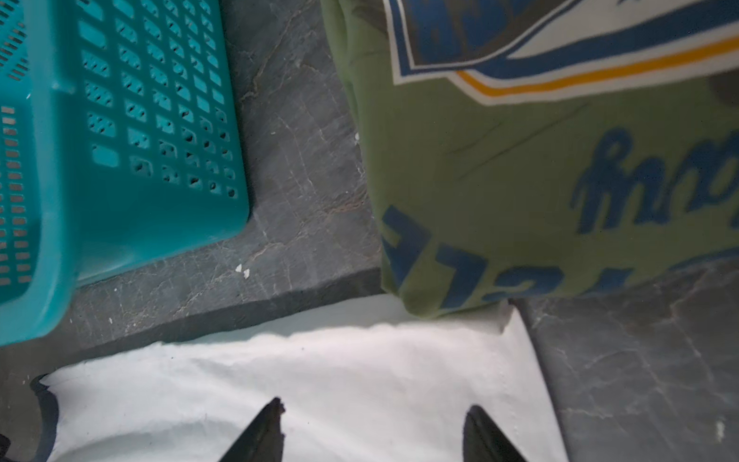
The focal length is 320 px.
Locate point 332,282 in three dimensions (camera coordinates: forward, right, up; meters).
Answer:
(0.172, -0.020, -0.026)

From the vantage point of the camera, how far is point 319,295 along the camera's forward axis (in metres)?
0.17

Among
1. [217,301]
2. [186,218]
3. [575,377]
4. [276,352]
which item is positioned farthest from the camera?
[217,301]

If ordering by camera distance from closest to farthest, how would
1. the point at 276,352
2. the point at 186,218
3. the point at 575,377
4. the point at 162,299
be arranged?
the point at 575,377, the point at 186,218, the point at 276,352, the point at 162,299

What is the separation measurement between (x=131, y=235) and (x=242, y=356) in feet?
0.35

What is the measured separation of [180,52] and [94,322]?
0.25 meters

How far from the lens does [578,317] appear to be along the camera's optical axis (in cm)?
12.0

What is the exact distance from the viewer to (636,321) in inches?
4.40

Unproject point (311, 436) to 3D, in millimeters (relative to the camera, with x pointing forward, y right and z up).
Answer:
(176, -32, -107)

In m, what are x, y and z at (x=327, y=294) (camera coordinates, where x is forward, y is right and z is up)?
(0.173, -0.023, -0.033)

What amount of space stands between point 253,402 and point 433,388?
0.387 ft

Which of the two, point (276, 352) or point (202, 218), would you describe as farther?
point (276, 352)

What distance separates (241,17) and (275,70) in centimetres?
4.7

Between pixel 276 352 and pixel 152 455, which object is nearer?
pixel 276 352

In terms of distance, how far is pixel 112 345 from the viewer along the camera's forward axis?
0.27 meters

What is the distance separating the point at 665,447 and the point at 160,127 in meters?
0.23

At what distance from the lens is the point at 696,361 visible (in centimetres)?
10.4

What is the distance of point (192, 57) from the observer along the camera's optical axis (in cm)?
17.2

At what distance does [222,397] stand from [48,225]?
0.503 ft

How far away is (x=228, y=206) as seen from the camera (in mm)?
172

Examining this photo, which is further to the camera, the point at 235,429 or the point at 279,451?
the point at 235,429

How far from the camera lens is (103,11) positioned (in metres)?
0.12

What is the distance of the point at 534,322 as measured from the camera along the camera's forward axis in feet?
0.42
